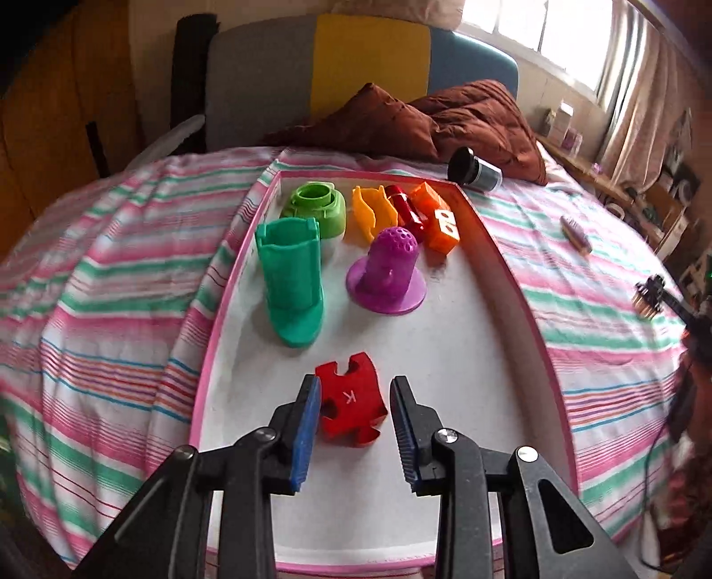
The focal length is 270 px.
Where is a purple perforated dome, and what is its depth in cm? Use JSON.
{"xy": [392, 267], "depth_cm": 16.7}
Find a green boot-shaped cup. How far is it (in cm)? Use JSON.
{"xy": [292, 276], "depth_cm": 14.7}
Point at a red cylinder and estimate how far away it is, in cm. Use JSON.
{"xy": [405, 207], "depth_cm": 22.3}
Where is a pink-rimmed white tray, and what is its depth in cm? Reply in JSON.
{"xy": [445, 356], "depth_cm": 16.3}
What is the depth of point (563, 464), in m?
0.099
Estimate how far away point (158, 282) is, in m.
0.190
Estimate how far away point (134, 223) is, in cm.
24.0
